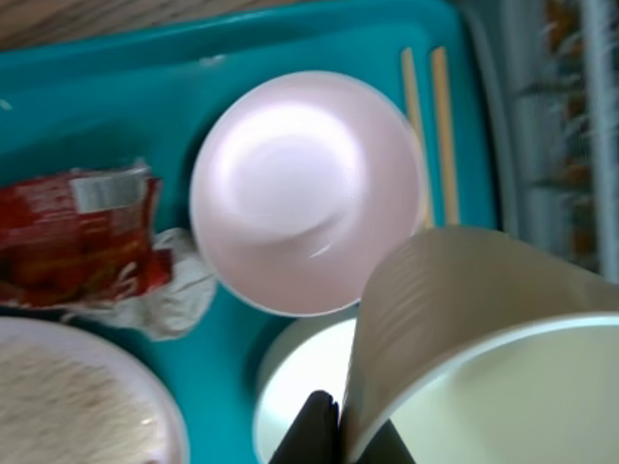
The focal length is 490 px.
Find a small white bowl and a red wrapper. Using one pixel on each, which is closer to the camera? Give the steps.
Small white bowl: pixel (307, 188), depth ~ 27.9 cm
Red wrapper: pixel (36, 243), depth ~ 22.4 cm
Depths: 22.4 < 27.9
Closer: red wrapper
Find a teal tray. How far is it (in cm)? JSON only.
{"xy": [101, 101], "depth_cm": 23.3}
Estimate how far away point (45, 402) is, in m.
0.250
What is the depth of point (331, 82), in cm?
22.5
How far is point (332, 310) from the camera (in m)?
0.252
